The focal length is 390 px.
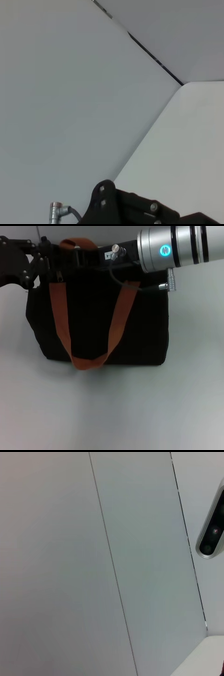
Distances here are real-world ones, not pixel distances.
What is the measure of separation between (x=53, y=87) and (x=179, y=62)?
0.233m

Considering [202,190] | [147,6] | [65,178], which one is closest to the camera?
[202,190]

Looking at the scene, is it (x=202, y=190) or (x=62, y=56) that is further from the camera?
(x=62, y=56)

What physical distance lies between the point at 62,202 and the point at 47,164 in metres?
0.080

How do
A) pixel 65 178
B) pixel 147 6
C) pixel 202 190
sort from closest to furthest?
1. pixel 202 190
2. pixel 147 6
3. pixel 65 178

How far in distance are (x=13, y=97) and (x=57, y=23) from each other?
148 millimetres

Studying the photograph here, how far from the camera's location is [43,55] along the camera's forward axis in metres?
0.679

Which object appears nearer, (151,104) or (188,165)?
(188,165)

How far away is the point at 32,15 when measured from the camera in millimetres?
664

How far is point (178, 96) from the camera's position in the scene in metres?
0.773

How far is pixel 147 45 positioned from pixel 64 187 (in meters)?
0.305

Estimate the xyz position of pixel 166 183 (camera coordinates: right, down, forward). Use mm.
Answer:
(84, 110, 611)

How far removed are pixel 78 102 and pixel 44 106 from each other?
0.217 ft

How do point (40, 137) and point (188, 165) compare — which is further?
point (40, 137)

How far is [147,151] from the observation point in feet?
2.364

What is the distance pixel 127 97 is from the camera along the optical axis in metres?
0.763

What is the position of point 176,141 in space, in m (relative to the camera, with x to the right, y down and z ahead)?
(0.107, 0.049, 0.670)

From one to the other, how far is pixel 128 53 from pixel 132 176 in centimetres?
23.2

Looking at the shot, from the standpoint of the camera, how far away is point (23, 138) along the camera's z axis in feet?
2.209

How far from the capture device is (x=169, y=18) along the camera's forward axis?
2.050 feet

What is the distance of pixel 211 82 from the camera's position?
2.338ft

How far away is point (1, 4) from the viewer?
63.9 cm

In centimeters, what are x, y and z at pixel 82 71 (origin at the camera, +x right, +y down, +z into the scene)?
(-5.3, -7.3, 71.5)
